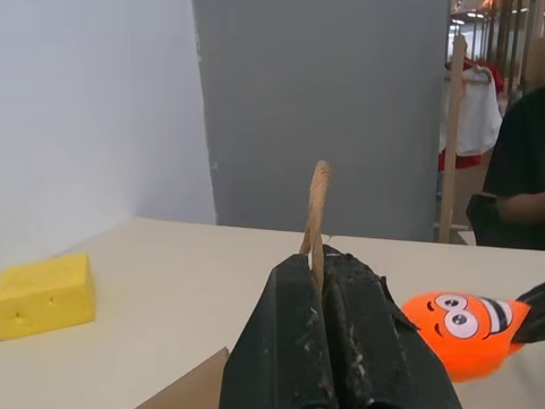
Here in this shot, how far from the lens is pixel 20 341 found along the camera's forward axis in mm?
488

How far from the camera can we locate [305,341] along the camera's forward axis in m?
0.062

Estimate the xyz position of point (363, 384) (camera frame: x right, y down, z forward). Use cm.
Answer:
(1.2, 2.4, 5.7)

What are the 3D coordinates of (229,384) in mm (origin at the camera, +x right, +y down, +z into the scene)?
(-6, 25, 62)

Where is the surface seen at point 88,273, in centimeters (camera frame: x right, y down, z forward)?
(-23.2, 8.8, 56.6)

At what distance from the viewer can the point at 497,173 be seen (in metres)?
0.945

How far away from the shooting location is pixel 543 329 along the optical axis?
27.9 cm

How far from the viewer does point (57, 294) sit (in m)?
0.511

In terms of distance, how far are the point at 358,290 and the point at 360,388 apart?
2.0 cm

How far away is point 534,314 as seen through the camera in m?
0.279

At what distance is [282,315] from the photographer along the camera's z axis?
0.068 m

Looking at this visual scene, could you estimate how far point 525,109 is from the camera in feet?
3.078

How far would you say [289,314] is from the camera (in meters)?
0.068
